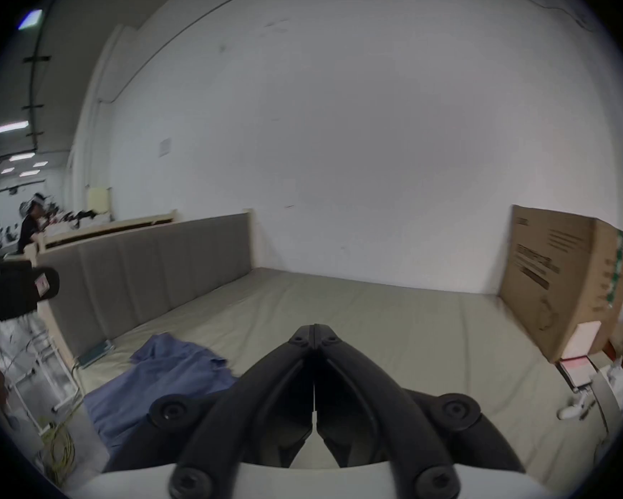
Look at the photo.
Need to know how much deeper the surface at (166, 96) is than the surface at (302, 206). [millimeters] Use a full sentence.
Seen from the camera, the surface at (166, 96) lies further off than the surface at (302, 206) by about 227 millimetres.
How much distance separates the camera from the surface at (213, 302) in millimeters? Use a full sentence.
From the lens, the surface at (213, 302) is about 818 millimetres away.
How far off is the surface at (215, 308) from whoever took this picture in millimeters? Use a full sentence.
From the viewpoint of this photo, the surface at (215, 308) is 764 millimetres away.
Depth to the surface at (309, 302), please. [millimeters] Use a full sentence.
The distance between the lens and the surface at (309, 302) is 855 millimetres.
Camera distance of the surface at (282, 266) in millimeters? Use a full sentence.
The distance between the lens and the surface at (282, 266) is 1251 millimetres.
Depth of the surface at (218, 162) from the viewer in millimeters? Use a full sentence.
Along the camera's viewing axis, the surface at (218, 162) is 1254 millimetres out.
